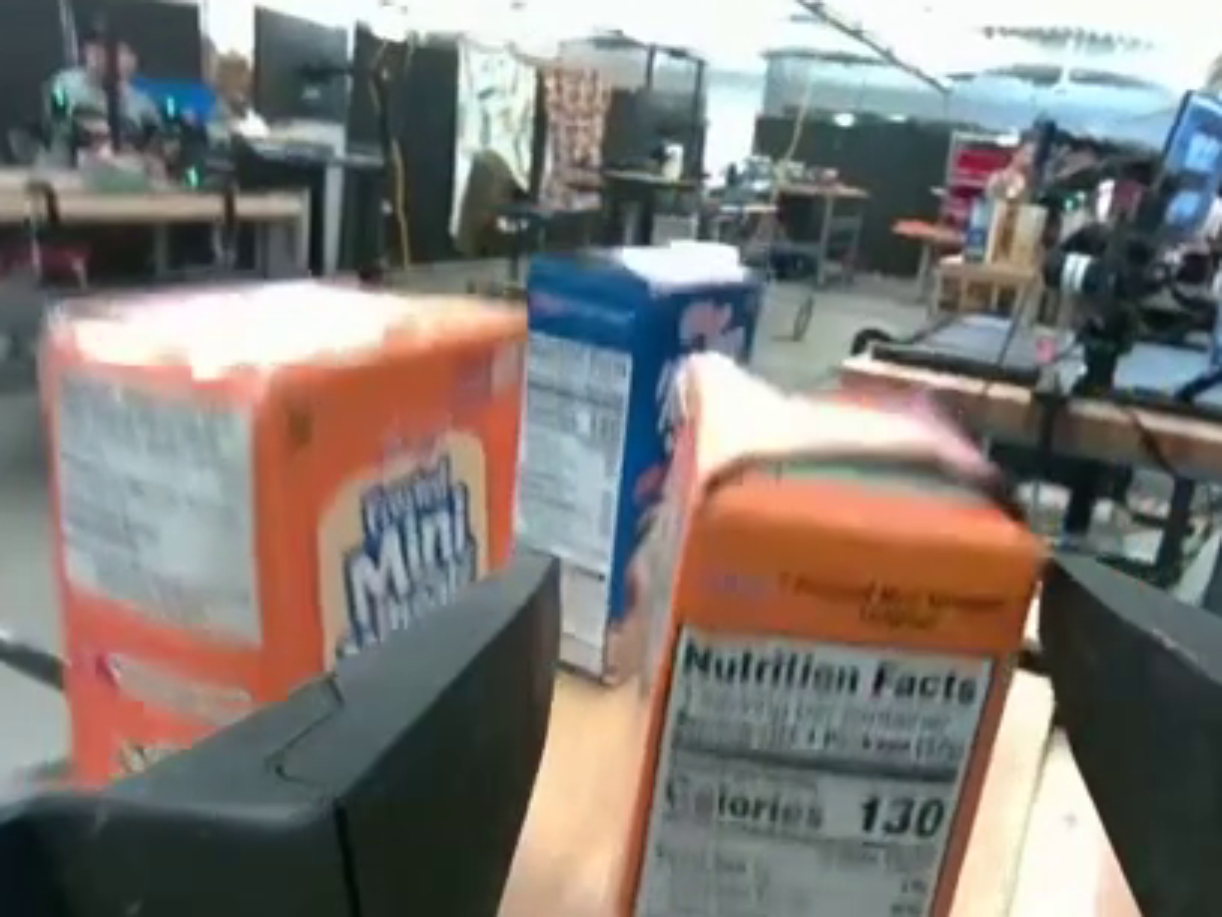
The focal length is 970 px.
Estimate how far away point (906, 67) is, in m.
5.400
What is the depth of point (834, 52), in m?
5.528
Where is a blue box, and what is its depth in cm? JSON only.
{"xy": [648, 304], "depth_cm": 26.3}
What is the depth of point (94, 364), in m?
0.136
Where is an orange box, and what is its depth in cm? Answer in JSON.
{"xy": [283, 415], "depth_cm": 13.3}
